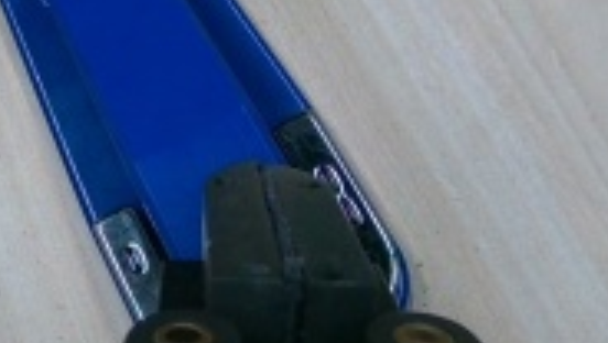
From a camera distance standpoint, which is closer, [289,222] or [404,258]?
[289,222]

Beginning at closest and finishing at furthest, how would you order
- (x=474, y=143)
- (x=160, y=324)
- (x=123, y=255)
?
1. (x=160, y=324)
2. (x=123, y=255)
3. (x=474, y=143)

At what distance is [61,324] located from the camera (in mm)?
158

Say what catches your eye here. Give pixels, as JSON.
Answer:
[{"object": "stapler", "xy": [160, 74]}]

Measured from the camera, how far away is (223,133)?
0.456 ft

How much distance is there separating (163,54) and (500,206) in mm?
81

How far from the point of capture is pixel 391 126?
0.173 m

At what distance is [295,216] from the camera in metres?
0.090

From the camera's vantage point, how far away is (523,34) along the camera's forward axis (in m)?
0.180

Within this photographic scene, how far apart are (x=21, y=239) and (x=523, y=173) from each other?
0.383 feet

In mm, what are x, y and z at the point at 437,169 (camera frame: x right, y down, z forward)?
(30, 0, 170)

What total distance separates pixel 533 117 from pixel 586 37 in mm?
24

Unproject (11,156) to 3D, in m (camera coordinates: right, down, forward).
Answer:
(-0.072, -0.004, 0.169)

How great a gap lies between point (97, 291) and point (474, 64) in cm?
10.3

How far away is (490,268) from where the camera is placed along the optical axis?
0.534 feet

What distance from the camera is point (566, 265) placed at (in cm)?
16.3

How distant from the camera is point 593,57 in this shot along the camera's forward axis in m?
0.178

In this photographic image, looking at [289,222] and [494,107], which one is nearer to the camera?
[289,222]
